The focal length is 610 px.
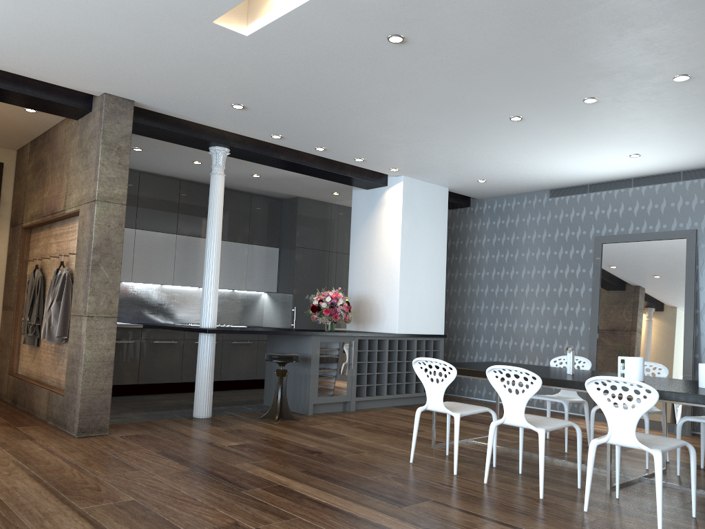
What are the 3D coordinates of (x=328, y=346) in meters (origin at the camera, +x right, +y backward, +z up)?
(-0.28, -7.09, -0.95)

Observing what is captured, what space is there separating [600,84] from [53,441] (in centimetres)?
522

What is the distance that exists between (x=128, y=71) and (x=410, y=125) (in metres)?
2.59

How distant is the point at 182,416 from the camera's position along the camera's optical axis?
644 centimetres

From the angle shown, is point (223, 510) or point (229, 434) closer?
point (223, 510)

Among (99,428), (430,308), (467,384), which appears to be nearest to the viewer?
(99,428)

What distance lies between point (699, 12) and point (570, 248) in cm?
475

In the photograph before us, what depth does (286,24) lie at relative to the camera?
3.99 meters

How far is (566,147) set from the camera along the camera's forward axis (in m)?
6.44

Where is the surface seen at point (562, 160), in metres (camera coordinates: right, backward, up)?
(2.38, -6.93, 1.18)

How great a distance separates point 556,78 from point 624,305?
3792 mm

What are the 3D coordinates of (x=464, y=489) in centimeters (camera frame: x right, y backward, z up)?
(75, -408, -150)

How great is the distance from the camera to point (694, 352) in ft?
22.6

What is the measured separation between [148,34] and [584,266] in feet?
19.7

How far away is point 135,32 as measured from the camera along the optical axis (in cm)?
420

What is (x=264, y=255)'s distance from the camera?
31.8 feet

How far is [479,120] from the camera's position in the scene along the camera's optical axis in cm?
571

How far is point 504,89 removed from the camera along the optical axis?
4934mm

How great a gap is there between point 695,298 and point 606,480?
360 cm

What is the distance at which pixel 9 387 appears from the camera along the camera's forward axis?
6.82 meters

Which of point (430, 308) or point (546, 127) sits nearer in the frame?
point (546, 127)

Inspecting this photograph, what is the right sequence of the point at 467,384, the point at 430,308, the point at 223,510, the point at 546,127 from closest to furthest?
the point at 223,510 < the point at 546,127 < the point at 430,308 < the point at 467,384

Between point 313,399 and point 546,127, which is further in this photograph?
point 313,399
